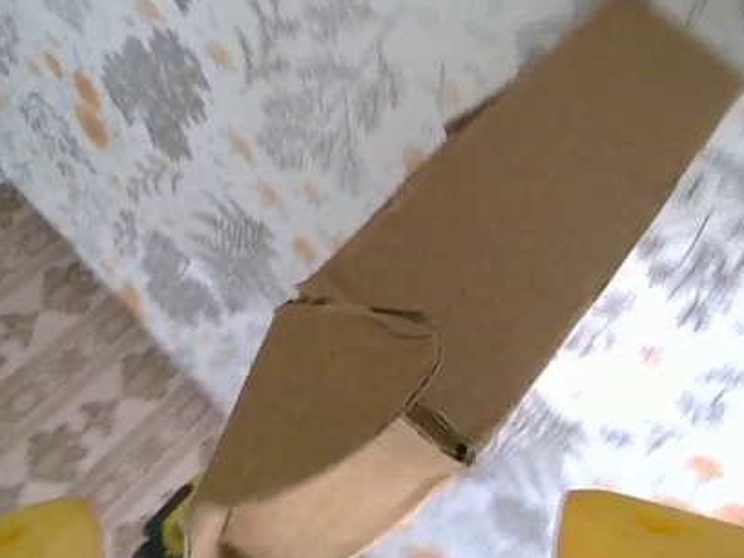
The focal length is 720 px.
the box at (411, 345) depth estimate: 0.128 meters
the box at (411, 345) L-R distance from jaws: 0.015 meters right
